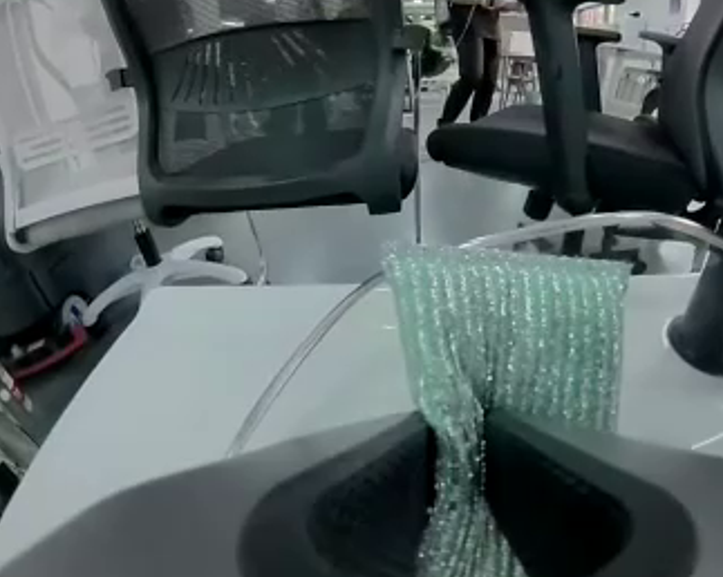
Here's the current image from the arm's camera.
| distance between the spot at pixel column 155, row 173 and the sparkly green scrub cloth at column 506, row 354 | 0.616 m |
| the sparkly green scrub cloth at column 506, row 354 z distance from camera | 0.101 m |
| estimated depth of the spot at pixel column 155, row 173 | 0.529 m |
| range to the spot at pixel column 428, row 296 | 0.105 m |
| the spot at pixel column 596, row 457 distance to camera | 0.059 m |
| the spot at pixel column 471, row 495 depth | 0.097 m |
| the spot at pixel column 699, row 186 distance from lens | 0.310 m |
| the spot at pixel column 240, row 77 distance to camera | 0.462 m |
